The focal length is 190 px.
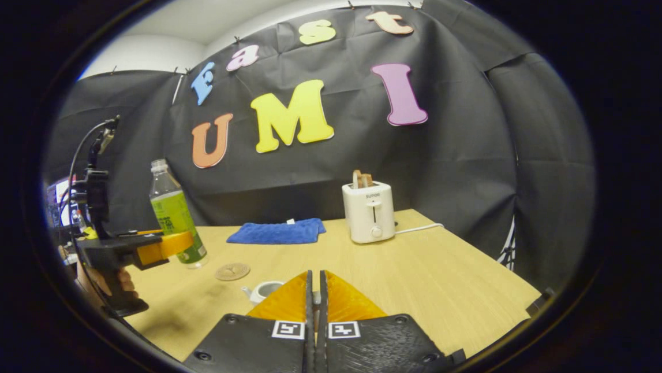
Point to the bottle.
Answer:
(176, 214)

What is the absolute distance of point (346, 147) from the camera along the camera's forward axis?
28.13 inches

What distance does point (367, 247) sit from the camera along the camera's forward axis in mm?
473

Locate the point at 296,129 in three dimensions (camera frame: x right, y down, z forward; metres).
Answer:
(-0.139, -0.276, 0.758)

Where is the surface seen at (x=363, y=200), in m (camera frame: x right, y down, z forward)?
(0.085, 0.038, 0.480)

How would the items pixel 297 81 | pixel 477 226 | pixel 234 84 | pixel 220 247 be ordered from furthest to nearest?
1. pixel 234 84
2. pixel 297 81
3. pixel 477 226
4. pixel 220 247

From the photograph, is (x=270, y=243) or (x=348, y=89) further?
(x=348, y=89)

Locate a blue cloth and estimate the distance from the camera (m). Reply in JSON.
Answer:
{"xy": [277, 231], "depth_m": 0.646}

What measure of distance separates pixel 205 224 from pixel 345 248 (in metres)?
0.881

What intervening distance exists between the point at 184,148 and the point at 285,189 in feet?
2.615

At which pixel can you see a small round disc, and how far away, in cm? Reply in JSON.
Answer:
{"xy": [232, 271], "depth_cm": 37.0}

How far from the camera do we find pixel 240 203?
83.5cm

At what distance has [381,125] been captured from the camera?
672 millimetres

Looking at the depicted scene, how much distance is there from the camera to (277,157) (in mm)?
783

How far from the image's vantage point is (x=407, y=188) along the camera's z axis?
2.338ft

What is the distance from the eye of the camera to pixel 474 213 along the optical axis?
62.8 cm

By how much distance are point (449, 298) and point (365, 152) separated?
60.9cm

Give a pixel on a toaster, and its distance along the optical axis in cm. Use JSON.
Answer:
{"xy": [367, 210], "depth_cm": 47.8}

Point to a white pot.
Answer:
(262, 291)

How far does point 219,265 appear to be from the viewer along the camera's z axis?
409mm

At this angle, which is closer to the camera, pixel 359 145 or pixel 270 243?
pixel 270 243

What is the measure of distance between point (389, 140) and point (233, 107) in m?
0.801
